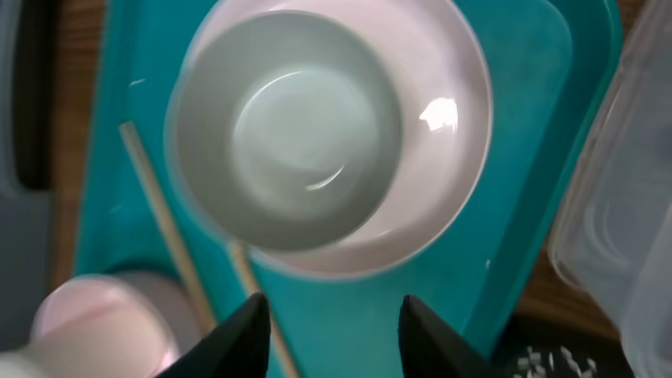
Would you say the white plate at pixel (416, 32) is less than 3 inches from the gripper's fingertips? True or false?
false
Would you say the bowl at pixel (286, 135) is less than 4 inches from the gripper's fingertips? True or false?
false
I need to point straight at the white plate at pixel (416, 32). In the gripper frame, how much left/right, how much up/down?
right by 1.8 inches, up by 2.8 inches
